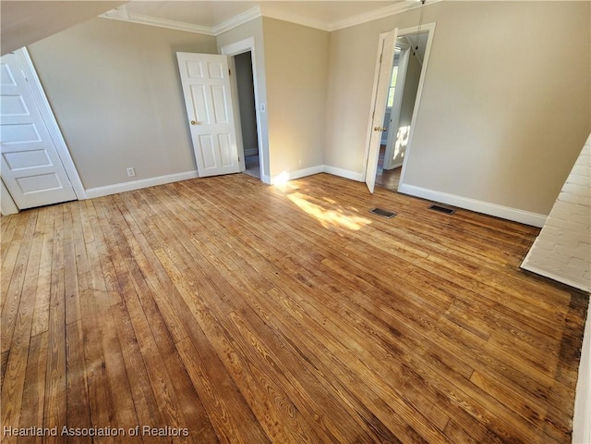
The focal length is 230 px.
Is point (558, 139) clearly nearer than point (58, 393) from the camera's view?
No

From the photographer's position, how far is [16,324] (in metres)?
1.53

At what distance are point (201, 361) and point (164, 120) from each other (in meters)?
3.88

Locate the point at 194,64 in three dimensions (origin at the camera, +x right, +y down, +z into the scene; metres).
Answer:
(-1.61, -2.51, 3.69)

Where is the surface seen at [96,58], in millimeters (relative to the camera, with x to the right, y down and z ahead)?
(-2678, -2194, 3119)

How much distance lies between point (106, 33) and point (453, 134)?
475cm

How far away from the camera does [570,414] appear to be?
3.46ft

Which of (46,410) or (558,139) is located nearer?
(46,410)

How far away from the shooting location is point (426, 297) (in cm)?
172

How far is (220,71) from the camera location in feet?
12.9

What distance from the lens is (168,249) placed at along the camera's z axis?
2.30m

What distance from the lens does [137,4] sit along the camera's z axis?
2834 mm

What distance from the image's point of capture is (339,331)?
146cm

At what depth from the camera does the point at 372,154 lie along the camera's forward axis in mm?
3660

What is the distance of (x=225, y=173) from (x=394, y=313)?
13.1 ft

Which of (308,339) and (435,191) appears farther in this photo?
(435,191)

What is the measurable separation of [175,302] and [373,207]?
2.59 meters

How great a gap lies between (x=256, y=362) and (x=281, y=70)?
3.82 meters

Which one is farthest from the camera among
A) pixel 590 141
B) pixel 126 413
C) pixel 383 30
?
pixel 383 30

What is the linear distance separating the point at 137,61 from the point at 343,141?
11.3 ft

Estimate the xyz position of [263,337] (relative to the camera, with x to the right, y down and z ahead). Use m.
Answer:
(-0.20, 0.71, 1.43)

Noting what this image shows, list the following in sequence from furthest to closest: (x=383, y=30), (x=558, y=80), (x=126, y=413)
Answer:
(x=383, y=30) → (x=558, y=80) → (x=126, y=413)

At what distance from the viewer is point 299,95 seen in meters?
3.92
